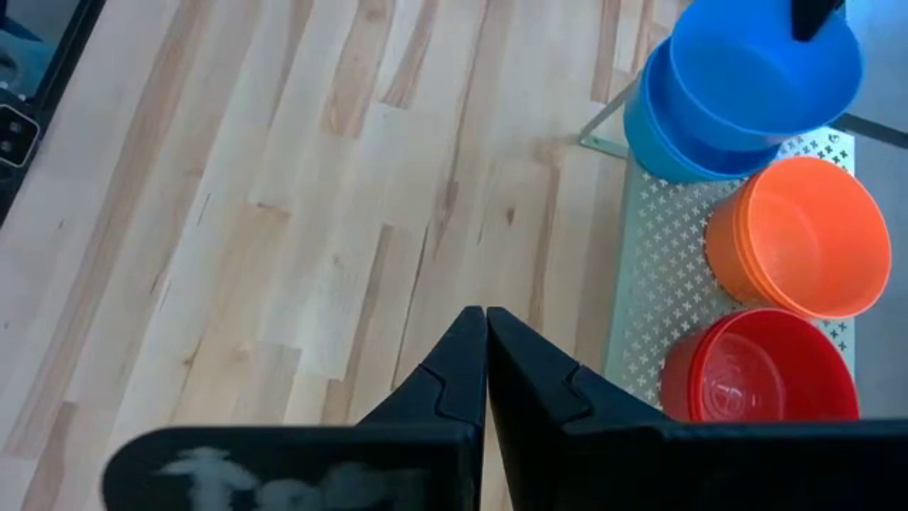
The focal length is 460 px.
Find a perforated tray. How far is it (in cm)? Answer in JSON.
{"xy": [673, 300], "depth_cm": 36.0}
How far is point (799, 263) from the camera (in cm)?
37.9
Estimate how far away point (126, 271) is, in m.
0.412
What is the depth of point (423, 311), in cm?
45.7
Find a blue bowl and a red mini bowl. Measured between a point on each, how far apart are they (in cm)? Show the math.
Blue bowl: pixel (763, 85), depth ≈ 35.5 cm
Red mini bowl: pixel (755, 371), depth ≈ 34.5 cm
Gap in the image plane ≈ 21.9 cm
Depth gap = 35.5 − 34.5 = 1.0 cm
Straight-line distance = √(gap in the image plane² + depth gap²) = √(21.9² + 1.0²) = 21.9 cm
